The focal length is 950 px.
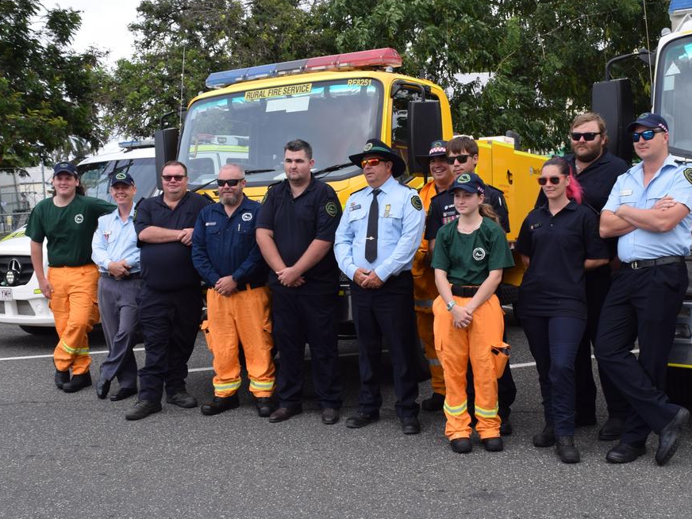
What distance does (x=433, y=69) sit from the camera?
48.3ft

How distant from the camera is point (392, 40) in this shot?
577 inches

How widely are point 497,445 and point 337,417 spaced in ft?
4.25

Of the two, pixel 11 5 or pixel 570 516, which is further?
pixel 11 5

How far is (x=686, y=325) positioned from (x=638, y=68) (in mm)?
11570

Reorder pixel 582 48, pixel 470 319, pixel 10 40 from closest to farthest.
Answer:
pixel 470 319, pixel 582 48, pixel 10 40

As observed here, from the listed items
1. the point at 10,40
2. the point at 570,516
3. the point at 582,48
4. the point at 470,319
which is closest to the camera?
the point at 570,516

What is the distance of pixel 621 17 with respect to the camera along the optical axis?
50.4 feet

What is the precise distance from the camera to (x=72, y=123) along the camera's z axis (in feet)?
80.2

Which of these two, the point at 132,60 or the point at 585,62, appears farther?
the point at 132,60

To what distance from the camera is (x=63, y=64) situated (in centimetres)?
2440

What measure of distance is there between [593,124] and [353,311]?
6.50ft

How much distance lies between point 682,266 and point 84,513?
3390 mm

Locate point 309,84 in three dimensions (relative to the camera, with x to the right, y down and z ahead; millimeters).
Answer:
(-291, -1411, 7617)

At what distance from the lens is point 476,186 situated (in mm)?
5711

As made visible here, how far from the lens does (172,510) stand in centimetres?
473

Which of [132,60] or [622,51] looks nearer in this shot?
[622,51]

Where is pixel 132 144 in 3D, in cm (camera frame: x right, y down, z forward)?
(-277, -149, 1232)

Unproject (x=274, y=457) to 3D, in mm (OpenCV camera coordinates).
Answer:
(-426, 1176, 5644)

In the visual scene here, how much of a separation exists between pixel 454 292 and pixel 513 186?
345cm

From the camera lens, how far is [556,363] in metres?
5.47

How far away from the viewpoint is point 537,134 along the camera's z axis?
15.7 meters

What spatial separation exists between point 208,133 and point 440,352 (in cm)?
321
